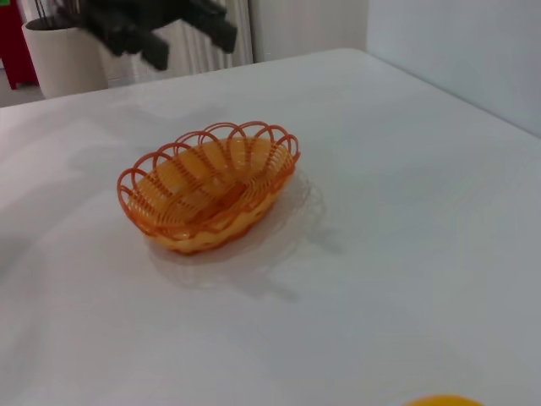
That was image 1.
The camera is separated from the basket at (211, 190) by 463 millimetres.
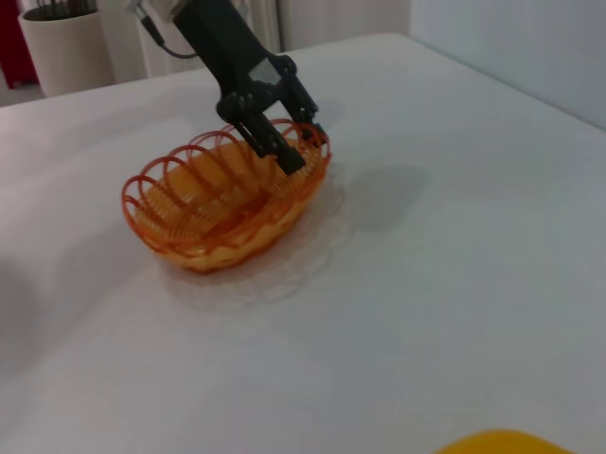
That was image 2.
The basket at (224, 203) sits 444 millimetres from the camera.
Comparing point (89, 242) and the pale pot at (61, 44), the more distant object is the pale pot at (61, 44).
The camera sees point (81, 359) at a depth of 331 millimetres.
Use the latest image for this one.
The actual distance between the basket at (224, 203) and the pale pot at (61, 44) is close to 1617 millimetres.
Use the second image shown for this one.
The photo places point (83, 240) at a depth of 432 millimetres.
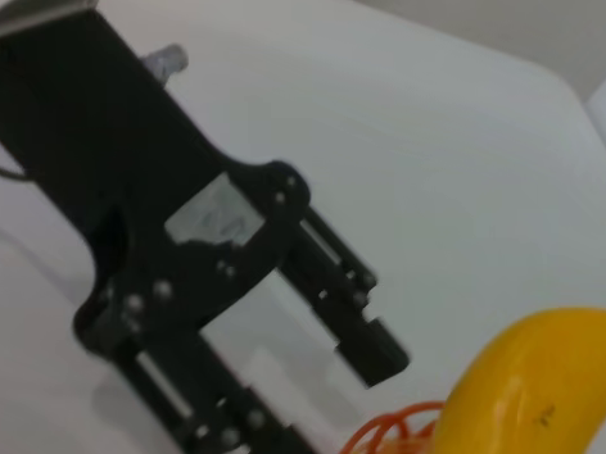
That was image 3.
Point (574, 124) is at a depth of 561 millimetres.
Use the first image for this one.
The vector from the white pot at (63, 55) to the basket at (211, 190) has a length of 1610 millimetres.
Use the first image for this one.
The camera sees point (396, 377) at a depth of 292 millimetres.
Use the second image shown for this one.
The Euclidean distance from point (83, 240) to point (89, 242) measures 6 millimetres.
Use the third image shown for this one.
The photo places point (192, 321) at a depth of 195 millimetres.
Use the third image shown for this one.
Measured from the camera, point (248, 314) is 317 millimetres away.
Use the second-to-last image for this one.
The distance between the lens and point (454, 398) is 289 millimetres.
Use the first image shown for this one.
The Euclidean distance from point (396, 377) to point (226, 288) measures 131 millimetres.
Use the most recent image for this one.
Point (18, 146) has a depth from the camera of 204 millimetres.
